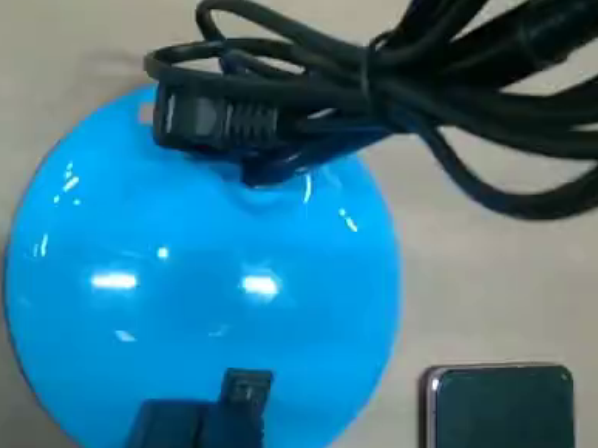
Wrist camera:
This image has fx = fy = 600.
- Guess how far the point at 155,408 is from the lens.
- 0.131 m.
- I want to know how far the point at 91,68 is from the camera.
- 0.197 m.
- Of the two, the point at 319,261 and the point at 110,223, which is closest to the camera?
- The point at 110,223.
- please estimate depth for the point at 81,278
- 0.178 m.
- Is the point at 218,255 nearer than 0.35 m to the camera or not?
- Yep.
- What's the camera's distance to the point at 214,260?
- 0.196 m.
